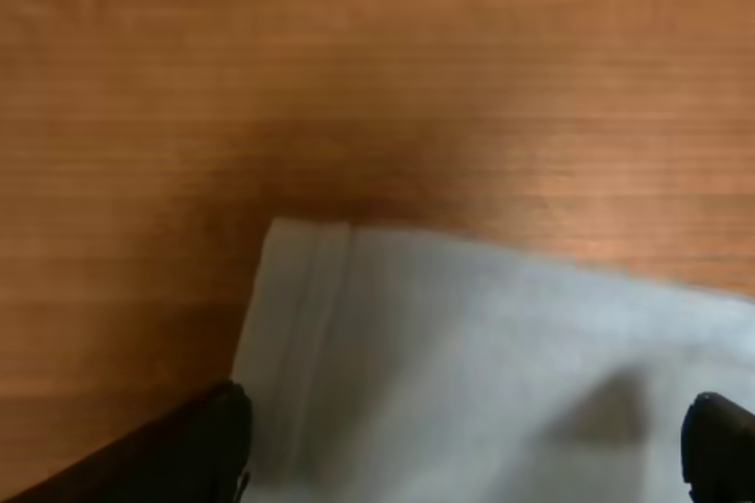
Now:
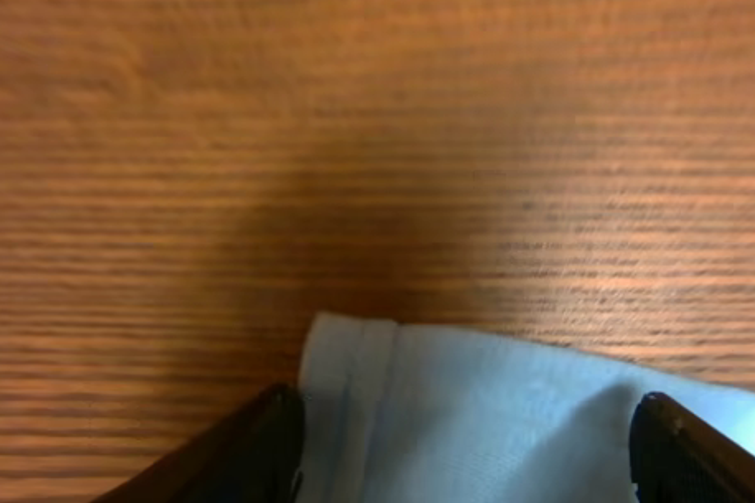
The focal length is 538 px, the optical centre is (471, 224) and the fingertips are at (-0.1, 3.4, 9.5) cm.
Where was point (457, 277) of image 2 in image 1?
[431, 177]
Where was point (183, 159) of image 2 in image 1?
[138, 76]
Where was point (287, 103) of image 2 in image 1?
[244, 22]
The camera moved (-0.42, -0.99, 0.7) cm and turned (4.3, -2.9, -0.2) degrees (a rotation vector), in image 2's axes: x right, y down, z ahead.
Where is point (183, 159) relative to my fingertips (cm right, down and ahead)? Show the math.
In image 1: (138, 76)
Lens distortion: small
With the camera's turn undone = (138, 76) rotated by (-4.3, 2.9, 0.2) degrees = (180, 121)
Shift in y = 121 - 159 = -38 px
Pixels from centre = 121 - 224 = -103 px
Depth = (focal length × move down - pixels from centre × move ahead) / shift = (538 × (-0.99) - (-103) × 0.7) / (-38) = (-532.62 - (-72.1)) / (-38) = -460.52 / (-38) = 12.1 cm
Right of the camera = (x - centre x) × depth / focal length = (183 - 471) × 12.1 / 538 = -6.5 cm
Down from the camera = (y - centre y) × depth / focal length = (159 - 224) × 12.1 / 538 = -1.5 cm
Offset = (right, down, depth) - fingertips = (-6.5, -1.5, 12.1) - (-0.1, 3.4, 9.5) = (-6.4, -4.9, 2.6) cm
Between the fingers? no
